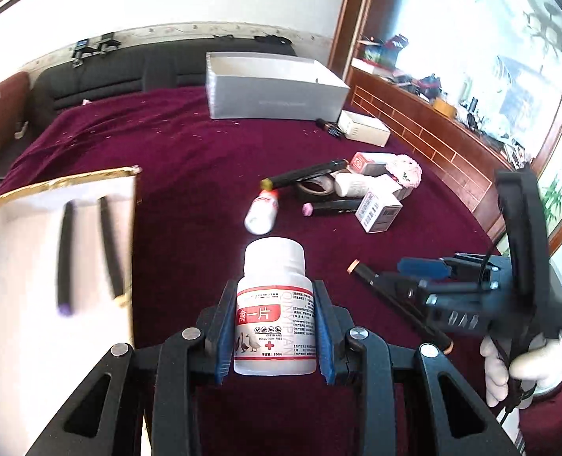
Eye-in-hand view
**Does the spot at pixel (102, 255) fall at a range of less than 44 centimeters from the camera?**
Yes.

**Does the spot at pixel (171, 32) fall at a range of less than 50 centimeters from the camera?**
No.

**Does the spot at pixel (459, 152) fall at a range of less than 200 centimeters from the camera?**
Yes.

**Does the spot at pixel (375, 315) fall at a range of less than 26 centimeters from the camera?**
Yes.

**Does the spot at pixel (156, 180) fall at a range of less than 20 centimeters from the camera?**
No.

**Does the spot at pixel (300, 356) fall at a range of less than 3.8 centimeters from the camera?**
No.

